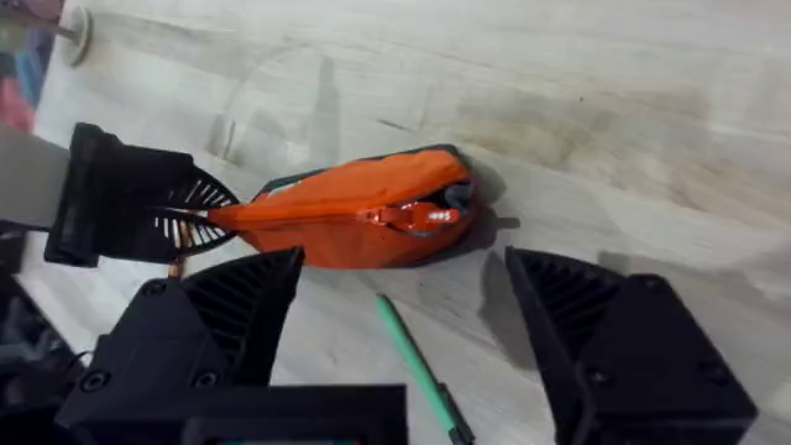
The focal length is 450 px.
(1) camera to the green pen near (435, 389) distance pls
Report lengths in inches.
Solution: 13.3
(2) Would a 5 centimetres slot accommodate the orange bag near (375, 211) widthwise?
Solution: no
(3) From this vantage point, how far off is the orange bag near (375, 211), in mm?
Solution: 285
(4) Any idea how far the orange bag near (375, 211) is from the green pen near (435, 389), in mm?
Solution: 148
